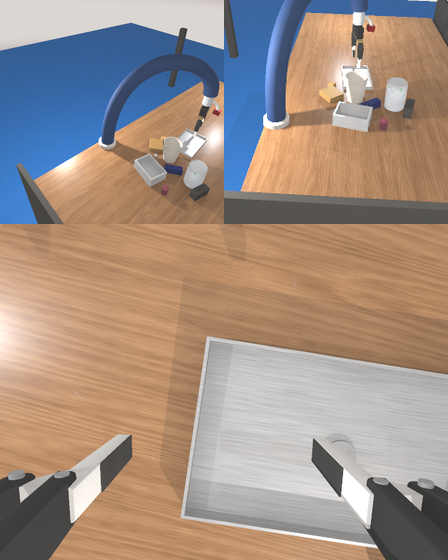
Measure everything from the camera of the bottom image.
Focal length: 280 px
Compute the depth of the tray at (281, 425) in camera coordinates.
Roughly 18.3 centimeters.

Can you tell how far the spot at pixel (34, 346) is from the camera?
Roughly 18.0 centimeters.

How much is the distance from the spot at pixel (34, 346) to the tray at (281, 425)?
Roughly 16.7 centimeters.

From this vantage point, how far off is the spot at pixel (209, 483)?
Roughly 19.0 centimeters.

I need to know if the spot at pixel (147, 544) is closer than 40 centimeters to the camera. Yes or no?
Yes.

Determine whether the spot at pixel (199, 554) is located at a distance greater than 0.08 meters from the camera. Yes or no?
Yes.

